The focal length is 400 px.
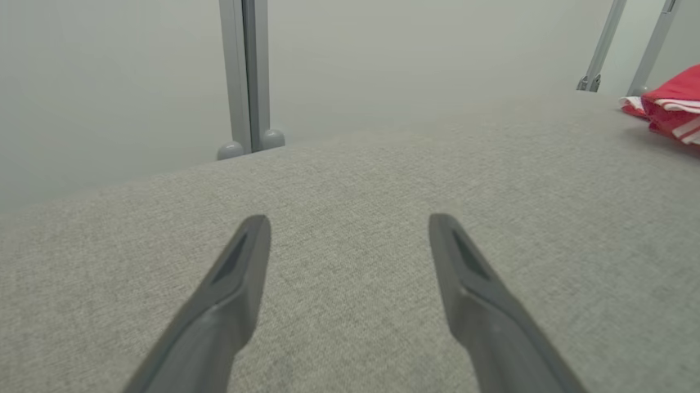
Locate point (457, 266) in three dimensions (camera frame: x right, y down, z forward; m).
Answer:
(0.024, 0.016, 0.088)

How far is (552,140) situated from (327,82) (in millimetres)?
392

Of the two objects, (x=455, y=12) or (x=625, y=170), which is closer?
(x=625, y=170)

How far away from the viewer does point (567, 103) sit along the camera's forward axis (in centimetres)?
44.7

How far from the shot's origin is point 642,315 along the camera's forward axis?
0.167m

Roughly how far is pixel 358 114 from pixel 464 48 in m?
0.265

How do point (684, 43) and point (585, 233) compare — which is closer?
point (585, 233)

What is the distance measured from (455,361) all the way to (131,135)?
1.602 feet

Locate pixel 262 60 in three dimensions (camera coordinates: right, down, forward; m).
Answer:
(-0.123, -0.192, 0.564)

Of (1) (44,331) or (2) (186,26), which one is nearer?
(1) (44,331)

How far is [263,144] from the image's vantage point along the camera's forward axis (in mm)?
628

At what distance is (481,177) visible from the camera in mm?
268

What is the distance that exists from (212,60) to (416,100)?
40.3cm

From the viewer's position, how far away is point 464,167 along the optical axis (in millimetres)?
281

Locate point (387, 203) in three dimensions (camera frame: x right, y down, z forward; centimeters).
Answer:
(2.2, 0.4, 23.2)

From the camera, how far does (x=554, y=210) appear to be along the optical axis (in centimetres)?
23.7

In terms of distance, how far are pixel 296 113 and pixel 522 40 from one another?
0.566m

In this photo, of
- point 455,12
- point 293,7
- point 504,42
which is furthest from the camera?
point 504,42

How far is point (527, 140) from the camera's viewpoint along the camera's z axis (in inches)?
13.33

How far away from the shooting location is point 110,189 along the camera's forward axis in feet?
0.793

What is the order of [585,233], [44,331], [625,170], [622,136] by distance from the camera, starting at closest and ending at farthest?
[44,331]
[585,233]
[625,170]
[622,136]

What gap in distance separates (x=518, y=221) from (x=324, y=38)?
0.474 meters

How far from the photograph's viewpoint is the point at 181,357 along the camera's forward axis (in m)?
0.065
